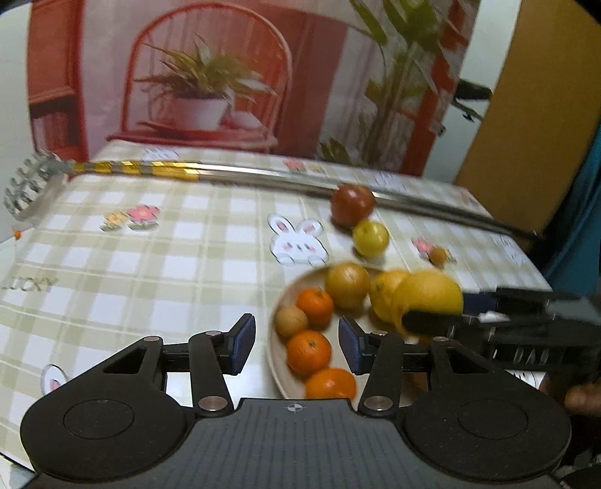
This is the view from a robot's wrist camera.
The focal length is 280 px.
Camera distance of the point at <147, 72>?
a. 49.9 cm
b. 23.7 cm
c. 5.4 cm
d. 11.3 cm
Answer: a
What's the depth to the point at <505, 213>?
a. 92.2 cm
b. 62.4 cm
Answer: b
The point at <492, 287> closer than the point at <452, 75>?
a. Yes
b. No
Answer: a
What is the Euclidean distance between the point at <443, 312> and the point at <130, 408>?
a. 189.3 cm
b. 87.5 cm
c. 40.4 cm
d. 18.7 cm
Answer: d
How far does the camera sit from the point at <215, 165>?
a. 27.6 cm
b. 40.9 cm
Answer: b
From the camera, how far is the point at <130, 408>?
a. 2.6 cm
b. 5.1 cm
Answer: b
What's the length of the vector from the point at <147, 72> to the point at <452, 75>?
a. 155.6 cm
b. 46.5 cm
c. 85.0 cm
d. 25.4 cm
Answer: c
